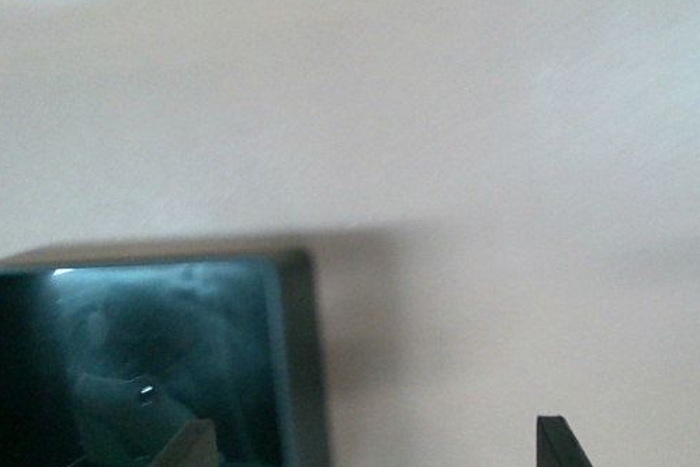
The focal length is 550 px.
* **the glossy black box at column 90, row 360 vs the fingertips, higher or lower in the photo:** higher
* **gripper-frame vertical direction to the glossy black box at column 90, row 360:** down
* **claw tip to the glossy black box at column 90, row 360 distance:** 0.37 metres
